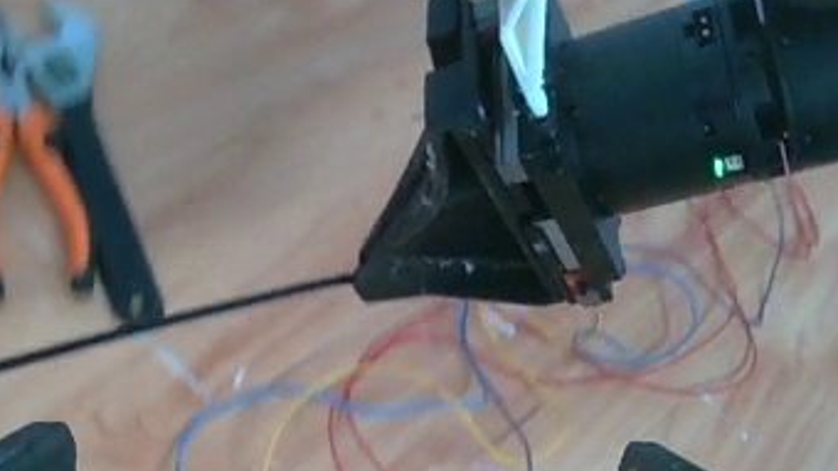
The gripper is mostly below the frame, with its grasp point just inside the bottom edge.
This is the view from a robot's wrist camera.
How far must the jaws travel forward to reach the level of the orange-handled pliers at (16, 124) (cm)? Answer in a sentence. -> Measured along the approach axis, the fingertips are short of the orange-handled pliers at (16, 124) by 28.5 cm.
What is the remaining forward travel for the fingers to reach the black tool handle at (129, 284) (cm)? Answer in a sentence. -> The fingertips would come level with the black tool handle at (129, 284) after a forward move of 22.5 cm.
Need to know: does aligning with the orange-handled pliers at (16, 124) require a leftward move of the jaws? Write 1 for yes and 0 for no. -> 1
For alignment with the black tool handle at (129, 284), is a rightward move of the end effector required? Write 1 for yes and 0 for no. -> 0
